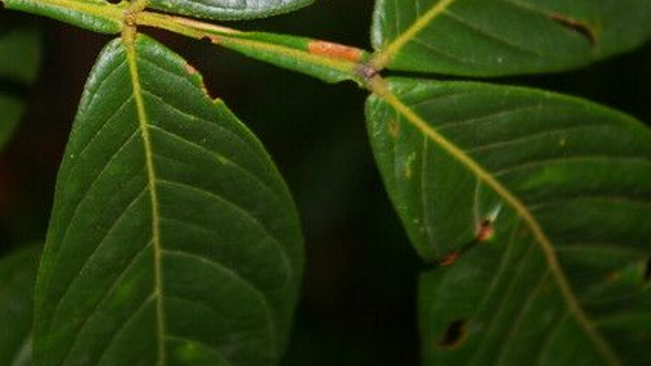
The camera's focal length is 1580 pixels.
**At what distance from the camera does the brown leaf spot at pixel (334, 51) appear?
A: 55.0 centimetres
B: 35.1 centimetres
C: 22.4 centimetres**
B: 35.1 centimetres

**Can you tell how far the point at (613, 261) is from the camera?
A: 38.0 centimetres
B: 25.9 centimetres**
A: 38.0 centimetres

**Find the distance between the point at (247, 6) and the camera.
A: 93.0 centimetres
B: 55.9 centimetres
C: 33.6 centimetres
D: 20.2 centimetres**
C: 33.6 centimetres

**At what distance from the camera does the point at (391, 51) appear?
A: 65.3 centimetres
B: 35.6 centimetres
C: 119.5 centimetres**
B: 35.6 centimetres

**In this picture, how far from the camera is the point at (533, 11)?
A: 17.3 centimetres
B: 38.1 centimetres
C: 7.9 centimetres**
B: 38.1 centimetres

